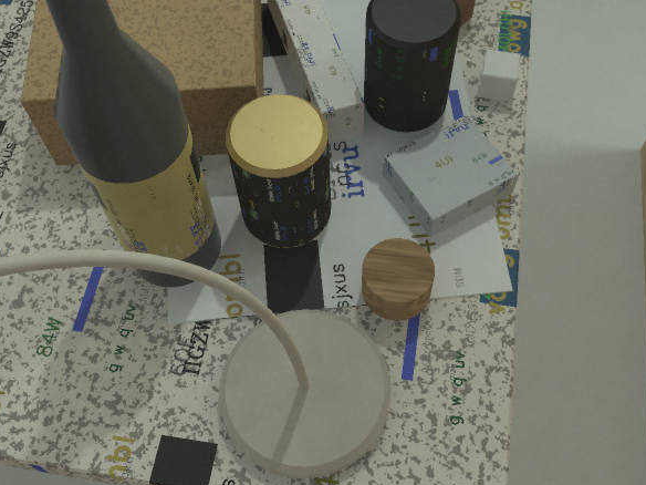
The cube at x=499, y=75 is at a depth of 678 mm.
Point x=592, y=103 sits 1516 mm from the camera.
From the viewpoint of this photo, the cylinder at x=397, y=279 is 580 mm away.
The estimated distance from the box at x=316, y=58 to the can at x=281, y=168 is 173 mm.
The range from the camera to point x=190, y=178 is 527 mm.
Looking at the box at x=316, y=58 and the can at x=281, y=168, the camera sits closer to the can.
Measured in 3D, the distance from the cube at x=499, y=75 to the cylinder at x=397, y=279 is 221 mm.
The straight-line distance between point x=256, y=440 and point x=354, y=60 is 369 mm.
